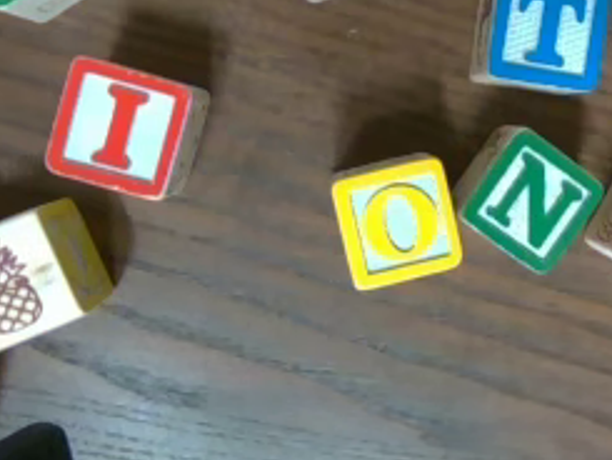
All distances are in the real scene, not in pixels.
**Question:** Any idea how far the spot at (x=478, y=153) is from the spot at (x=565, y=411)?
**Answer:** Around 3.4 inches

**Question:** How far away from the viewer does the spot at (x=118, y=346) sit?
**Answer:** Around 9.8 inches

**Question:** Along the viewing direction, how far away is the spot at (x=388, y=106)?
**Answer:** Around 9.3 inches

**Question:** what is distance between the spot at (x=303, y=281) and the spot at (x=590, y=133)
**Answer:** Around 3.8 inches

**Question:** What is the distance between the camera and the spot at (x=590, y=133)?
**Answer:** Around 9.3 inches

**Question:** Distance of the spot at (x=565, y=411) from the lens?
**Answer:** Around 9.8 inches

